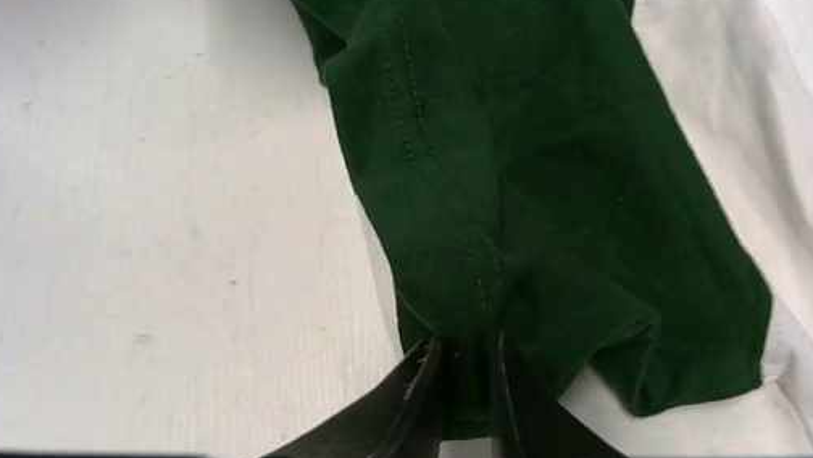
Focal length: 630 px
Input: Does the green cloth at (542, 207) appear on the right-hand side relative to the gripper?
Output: Yes.
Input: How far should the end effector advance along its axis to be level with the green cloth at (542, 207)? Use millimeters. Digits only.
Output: 75
